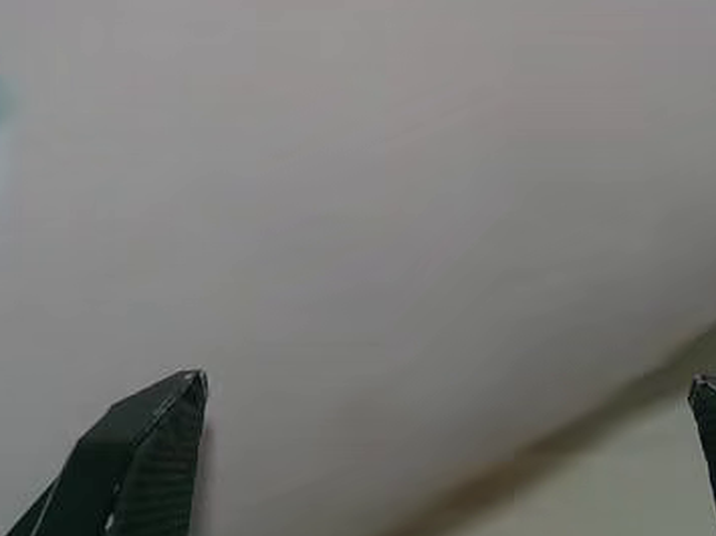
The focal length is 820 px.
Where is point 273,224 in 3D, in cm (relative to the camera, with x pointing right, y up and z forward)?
(-1.4, 0.7, 13.4)

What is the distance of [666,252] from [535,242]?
34 mm

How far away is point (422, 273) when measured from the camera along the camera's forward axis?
0.14 metres

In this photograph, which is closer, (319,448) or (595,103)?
(319,448)

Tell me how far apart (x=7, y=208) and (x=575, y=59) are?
109 millimetres

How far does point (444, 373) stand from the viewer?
0.468ft

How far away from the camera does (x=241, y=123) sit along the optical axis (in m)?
0.14

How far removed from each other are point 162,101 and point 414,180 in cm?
4.5

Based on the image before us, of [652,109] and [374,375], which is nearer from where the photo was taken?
[374,375]

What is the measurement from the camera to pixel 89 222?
12.4cm

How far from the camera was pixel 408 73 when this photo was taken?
154 mm

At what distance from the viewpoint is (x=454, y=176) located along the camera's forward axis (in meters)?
0.15

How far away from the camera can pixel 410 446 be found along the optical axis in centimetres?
14.2

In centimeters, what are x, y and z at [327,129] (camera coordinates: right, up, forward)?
(-0.5, 2.4, 14.3)

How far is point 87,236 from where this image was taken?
12.4cm

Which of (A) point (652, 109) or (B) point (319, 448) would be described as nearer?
(B) point (319, 448)

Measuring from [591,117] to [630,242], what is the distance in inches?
1.01

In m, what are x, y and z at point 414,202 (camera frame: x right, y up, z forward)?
(0.010, 0.011, 0.144)

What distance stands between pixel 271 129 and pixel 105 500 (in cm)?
7.7

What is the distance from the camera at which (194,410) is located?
0.357ft
